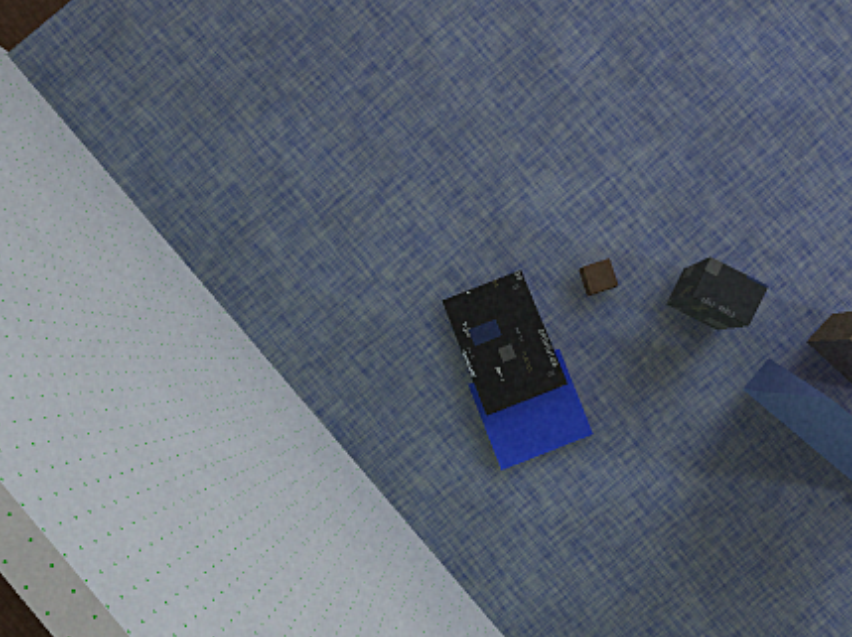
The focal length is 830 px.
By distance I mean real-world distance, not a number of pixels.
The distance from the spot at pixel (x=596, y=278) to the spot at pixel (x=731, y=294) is 13 centimeters.
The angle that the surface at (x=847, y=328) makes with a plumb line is 1 deg.
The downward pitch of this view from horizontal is 85 deg.
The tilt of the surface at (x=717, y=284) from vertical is 90 deg.
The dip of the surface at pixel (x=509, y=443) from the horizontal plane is 0 deg.
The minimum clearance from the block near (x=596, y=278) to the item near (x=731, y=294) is 5 centimeters.
